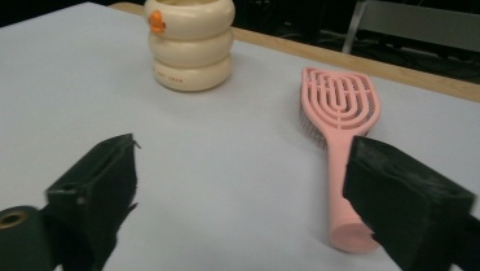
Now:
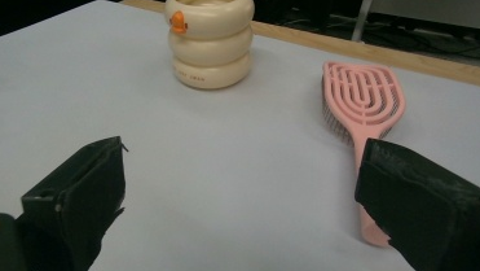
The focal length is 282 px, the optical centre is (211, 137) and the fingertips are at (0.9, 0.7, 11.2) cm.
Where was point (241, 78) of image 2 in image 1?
[220, 81]
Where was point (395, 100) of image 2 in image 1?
[371, 106]
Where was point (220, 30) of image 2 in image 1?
[199, 31]
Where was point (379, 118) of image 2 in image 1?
[354, 123]
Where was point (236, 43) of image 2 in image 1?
[215, 45]
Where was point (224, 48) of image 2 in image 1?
[203, 50]
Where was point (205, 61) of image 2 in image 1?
[183, 62]
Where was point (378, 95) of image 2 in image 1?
[354, 100]
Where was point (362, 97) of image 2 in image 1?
[339, 102]
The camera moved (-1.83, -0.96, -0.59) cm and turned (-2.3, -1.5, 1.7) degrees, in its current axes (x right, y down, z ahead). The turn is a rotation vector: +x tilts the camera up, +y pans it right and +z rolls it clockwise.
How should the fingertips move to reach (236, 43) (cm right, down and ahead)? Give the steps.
Same point in image 1: (215, 45)
Lens distortion: small
Without the rotation = (215, 45) rotated by (2.3, 1.5, -1.7) degrees = (220, 32)
Disparity in x = 220 - 236 = -16 px
Pixels from centre = 220 - 211 = 9 px
Depth = (focal length * move right - pixels from centre * move ahead) / disparity = (282 * (-1.83) - 9 * (-0.59)) / (-16) = (-516.06 - (-5.31)) / (-16) = -510.75 / (-16) = 31.9 cm
Right of the camera = (x - centre x) * depth / focal length = (236 - 211) * 31.9 / 282 = 2.8 cm
Down from the camera = (y - centre y) * depth / focal length = (43 - 137) * 31.9 / 282 = -10.6 cm
From the fingertips = (right, down, depth) - fingertips = (2.8, -10.6, 31.9) - (0.9, 0.7, 11.2) = (1.9, -11.3, 20.7) cm
Between the fingers? no
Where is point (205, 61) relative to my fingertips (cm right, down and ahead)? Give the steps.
Same point in image 1: (183, 62)
Lens distortion: small
Without the rotation = (183, 62) rotated by (2.3, 1.5, -1.7) degrees = (188, 51)
Disparity in x = 188 - 205 = -17 px
Pixels from centre = 188 - 211 = -23 px
Depth = (focal length * move right - pixels from centre * move ahead) / disparity = (282 * (-1.83) - (-23) * (-0.59)) / (-17) = (-516.06 - 13.57) / (-17) = -529.63 / (-17) = 31.2 cm
Right of the camera = (x - centre x) * depth / focal length = (205 - 211) * 31.2 / 282 = -0.7 cm
Down from the camera = (y - centre y) * depth / focal length = (61 - 137) * 31.2 / 282 = -8.4 cm
From the fingertips = (right, down, depth) - fingertips = (-0.7, -8.4, 31.2) - (0.9, 0.7, 11.2) = (-1.6, -9.1, 20.0) cm
Between the fingers? no
